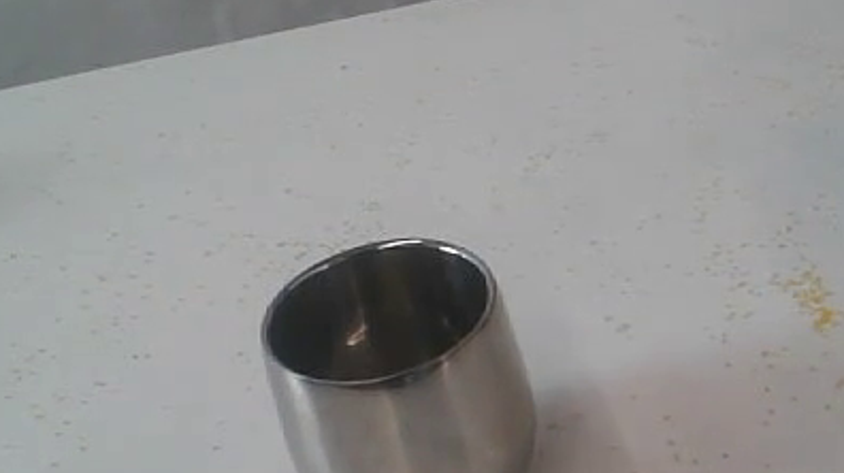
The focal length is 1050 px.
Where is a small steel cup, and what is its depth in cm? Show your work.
Location: (414, 459)
Edge pixels: (286, 434), (520, 356)
Size in pixels = sqrt((520 - 286)^2 + (434 - 356)^2) = 247 px
Physical size: about 6.9 cm
Depth = focal length * physical size / size in pixels = 1050 * 6.9 / 247 = 29.3 cm
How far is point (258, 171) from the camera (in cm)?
52.8
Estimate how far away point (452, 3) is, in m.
0.680
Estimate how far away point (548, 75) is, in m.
0.574
